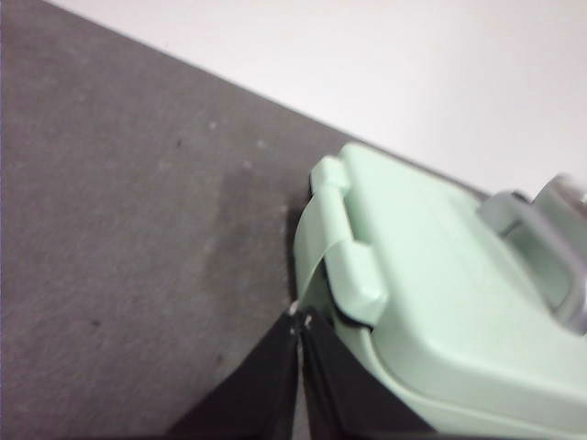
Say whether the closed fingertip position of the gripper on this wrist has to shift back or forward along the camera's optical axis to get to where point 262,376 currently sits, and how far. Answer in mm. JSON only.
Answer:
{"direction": "back", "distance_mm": 40}

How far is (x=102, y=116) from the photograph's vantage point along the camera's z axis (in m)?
0.408

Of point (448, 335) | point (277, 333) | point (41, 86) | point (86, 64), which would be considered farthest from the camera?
point (86, 64)

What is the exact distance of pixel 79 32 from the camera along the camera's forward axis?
554 millimetres

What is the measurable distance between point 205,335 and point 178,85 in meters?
0.406

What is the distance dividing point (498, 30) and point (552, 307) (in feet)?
1.772

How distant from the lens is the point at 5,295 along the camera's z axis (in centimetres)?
22.0

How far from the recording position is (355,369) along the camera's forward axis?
0.084 m

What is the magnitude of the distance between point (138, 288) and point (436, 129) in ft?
2.091

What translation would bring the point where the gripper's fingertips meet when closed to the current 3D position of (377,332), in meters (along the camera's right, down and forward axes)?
(0.042, 0.033, 0.111)

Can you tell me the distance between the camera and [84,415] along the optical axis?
193mm

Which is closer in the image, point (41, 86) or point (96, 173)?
point (96, 173)

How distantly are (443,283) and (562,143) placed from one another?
69.7cm

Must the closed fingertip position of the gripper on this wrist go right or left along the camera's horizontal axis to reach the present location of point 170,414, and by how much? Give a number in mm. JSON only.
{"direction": "left", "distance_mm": 67}

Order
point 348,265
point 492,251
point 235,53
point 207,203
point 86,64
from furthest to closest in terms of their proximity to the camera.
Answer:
point 235,53 > point 86,64 > point 207,203 > point 492,251 > point 348,265

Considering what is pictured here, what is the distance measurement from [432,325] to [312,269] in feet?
0.306

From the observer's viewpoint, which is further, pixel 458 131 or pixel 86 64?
pixel 458 131

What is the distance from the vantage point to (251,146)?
51.1cm

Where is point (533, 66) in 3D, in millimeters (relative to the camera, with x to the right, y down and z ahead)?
(391, -259, 703)

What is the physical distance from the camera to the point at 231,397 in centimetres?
7.6

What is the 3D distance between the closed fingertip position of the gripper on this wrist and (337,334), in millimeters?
152

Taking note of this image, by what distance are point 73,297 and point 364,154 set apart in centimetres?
26.8

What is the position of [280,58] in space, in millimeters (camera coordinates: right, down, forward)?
(-32, -258, 664)

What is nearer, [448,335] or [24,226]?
[448,335]

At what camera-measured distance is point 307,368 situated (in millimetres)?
102

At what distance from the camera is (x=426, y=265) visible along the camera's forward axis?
267 millimetres

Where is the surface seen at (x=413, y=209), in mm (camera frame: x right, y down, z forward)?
(90, -9, 334)
